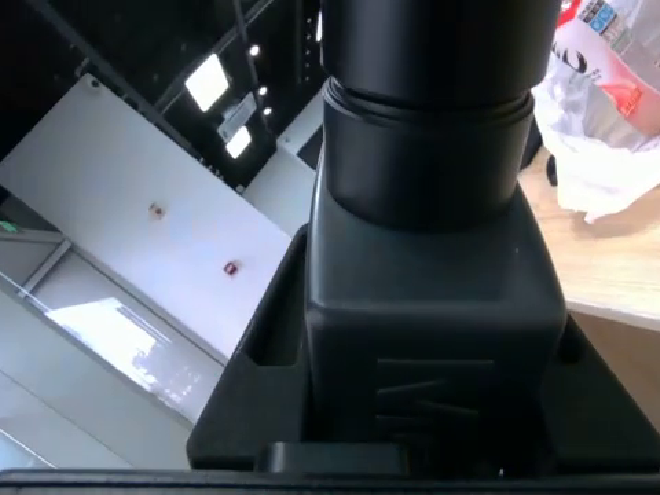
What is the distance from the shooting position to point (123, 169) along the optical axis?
3870 millimetres

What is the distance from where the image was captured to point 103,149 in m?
3.893

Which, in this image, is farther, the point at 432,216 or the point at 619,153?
the point at 619,153

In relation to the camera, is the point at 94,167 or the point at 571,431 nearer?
the point at 571,431

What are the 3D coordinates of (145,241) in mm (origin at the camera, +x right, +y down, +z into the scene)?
(-1470, -48, 3736)

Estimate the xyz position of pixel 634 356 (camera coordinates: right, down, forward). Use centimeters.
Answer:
(79.4, 28.6, 110.1)

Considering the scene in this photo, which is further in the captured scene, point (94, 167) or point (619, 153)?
point (94, 167)

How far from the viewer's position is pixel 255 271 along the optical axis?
12.824ft

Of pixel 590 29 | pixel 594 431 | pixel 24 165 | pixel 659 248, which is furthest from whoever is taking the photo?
pixel 24 165

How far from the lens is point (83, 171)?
390.1 cm

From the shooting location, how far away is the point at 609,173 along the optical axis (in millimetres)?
450

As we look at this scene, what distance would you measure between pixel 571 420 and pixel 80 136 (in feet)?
14.630

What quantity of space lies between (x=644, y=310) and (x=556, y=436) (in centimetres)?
34.5

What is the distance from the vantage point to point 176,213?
3786 millimetres

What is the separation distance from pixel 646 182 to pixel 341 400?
1.398 feet

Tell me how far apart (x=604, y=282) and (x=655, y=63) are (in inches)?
9.93

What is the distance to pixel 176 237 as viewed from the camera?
378.7 cm

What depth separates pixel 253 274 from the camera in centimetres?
390.4

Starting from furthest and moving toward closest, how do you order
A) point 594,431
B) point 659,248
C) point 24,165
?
1. point 24,165
2. point 659,248
3. point 594,431

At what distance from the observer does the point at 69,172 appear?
388.8 cm

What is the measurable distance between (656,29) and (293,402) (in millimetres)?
617

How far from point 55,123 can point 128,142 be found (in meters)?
0.614

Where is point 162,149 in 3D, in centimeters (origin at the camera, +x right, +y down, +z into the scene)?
(-139.9, -83.1, 392.2)
